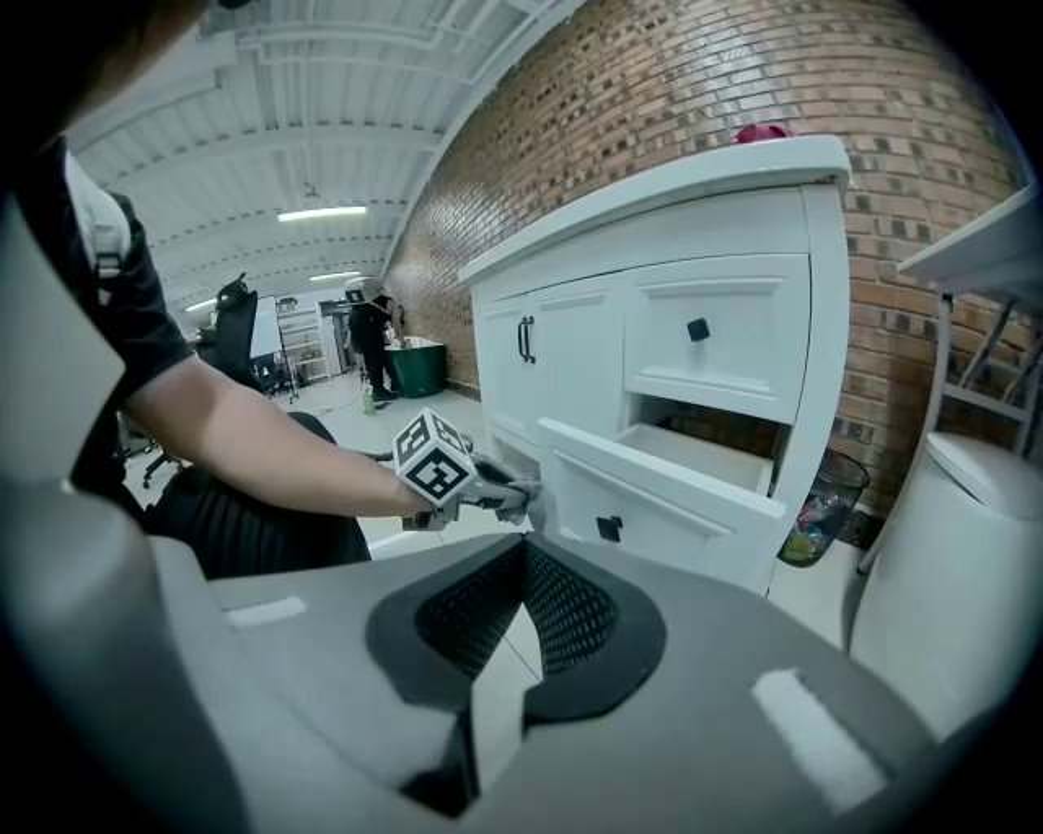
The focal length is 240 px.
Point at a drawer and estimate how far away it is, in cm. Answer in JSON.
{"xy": [714, 328], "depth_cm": 30.1}
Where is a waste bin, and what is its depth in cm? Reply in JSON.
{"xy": [418, 364], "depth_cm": 244.5}
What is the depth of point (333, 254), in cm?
418.4
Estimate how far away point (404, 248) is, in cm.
352.9
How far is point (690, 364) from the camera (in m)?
0.35
